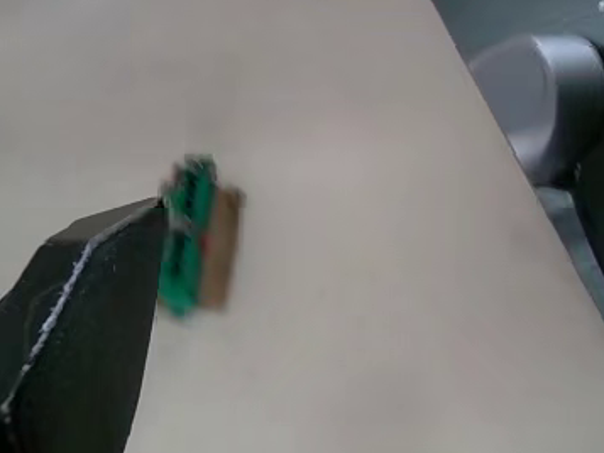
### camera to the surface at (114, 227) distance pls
about 8 cm

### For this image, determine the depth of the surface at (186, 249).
about 20 cm

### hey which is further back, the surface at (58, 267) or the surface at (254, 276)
the surface at (254, 276)

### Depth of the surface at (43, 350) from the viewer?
about 6 cm

